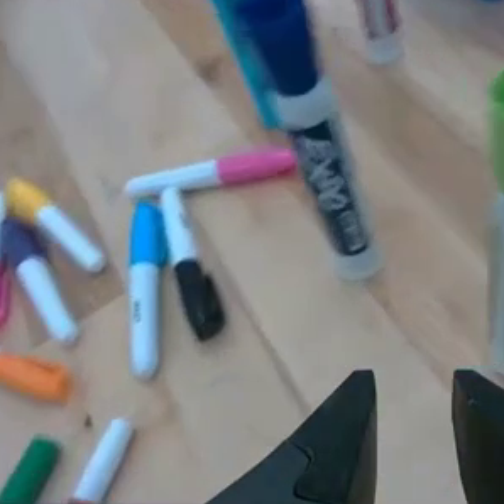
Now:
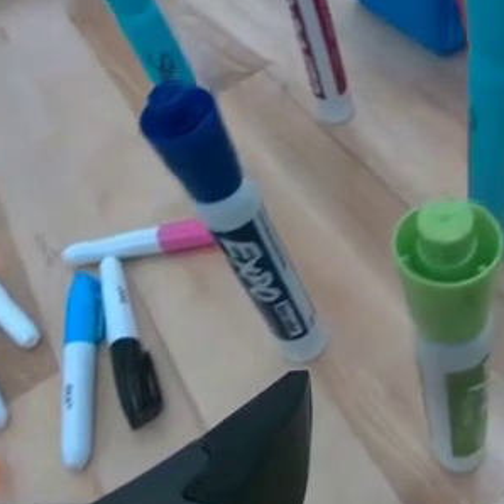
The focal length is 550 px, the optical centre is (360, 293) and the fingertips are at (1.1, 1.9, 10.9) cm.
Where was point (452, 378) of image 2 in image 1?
out of view
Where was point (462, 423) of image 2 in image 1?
out of view
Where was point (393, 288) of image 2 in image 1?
[447, 212]
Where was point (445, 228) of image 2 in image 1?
out of view
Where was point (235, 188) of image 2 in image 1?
[318, 83]
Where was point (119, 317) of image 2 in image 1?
[182, 240]
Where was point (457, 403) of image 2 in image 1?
out of view
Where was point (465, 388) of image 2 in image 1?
out of view
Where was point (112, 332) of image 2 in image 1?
[175, 254]
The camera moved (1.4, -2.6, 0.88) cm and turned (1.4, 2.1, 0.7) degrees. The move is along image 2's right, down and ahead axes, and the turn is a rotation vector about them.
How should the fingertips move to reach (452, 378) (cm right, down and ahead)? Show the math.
Match in image 1: out of view, so can't triangulate
Depth by eye ~ 11.8 cm
Right of the camera = (x - centre x) * depth / focal length = (452 - 360) * 11.8 / 550 = 2.0 cm
Down from the camera = (y - centre y) * depth / focal length = (378 - 293) * 11.8 / 550 = 1.8 cm
Offset = (right, down, depth) - fingertips = (2.0, 1.8, 11.8) - (1.1, 1.9, 10.9) = (0.9, -0.1, 0.9) cm
Would the fingertips close on that exact spot? maybe
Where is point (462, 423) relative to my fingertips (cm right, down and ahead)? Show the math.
Match in image 1: out of view, so can't triangulate
Depth by eye ~ 14.2 cm
Right of the camera = (x - centre x) * depth / focal length = (462 - 360) * 14.2 / 550 = 2.6 cm
Down from the camera = (y - centre y) * depth / focal length = (423 - 293) * 14.2 / 550 = 3.4 cm
Offset = (right, down, depth) - fingertips = (2.6, 3.4, 14.2) - (1.1, 1.9, 10.9) = (1.5, 1.5, 3.3) cm
Would the fingertips close on that exact spot? no
